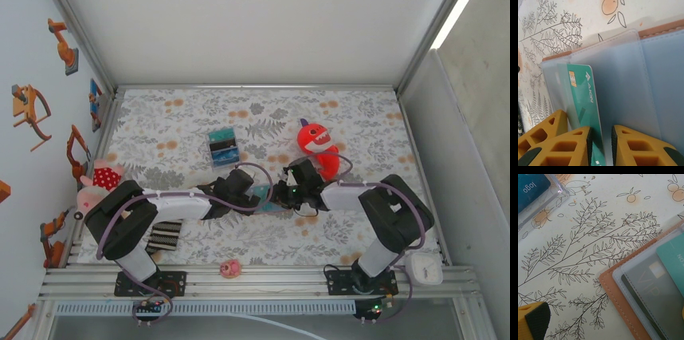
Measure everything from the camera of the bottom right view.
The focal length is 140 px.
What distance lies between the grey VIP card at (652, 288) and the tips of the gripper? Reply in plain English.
The fingertips are 3.0cm from the grey VIP card at (652, 288).
